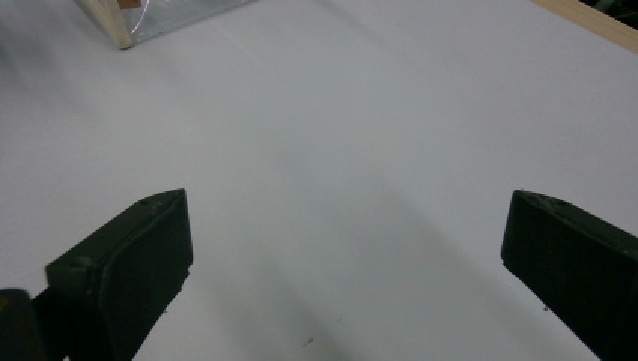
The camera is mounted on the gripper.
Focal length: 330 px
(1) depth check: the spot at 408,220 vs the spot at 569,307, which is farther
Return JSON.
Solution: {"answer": "spot at 408,220"}
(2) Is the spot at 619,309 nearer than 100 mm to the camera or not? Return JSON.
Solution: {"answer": true}
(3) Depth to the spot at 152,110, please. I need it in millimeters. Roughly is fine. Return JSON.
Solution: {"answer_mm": 232}
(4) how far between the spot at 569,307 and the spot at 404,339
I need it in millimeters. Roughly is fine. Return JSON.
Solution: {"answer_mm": 105}
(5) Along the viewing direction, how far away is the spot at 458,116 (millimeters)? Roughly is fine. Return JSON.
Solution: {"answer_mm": 244}
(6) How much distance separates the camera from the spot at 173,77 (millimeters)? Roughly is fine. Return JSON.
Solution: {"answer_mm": 250}
